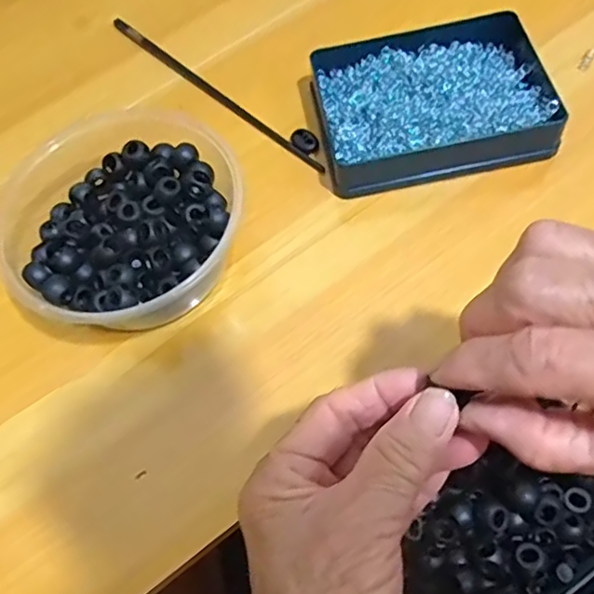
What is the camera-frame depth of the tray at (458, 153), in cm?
40.2
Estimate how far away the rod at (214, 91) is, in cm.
45.1
